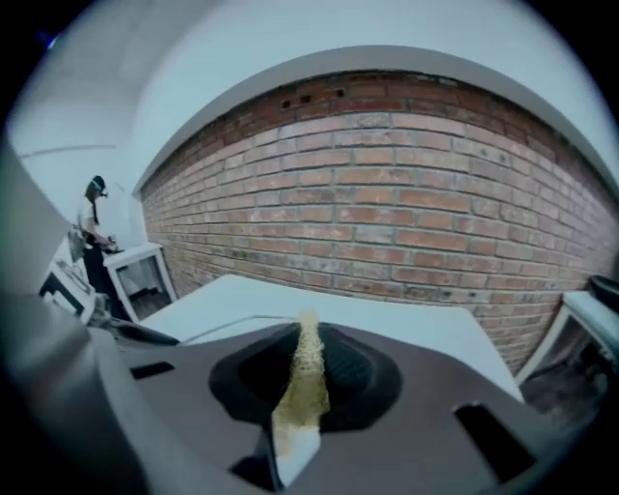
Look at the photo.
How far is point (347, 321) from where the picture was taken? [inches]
11.7 in

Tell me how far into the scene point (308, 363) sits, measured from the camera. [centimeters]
8.9 cm

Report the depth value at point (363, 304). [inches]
13.8 in

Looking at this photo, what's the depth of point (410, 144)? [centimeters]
31.1 cm

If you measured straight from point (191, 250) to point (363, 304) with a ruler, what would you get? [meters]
1.055 m

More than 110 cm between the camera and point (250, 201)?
no

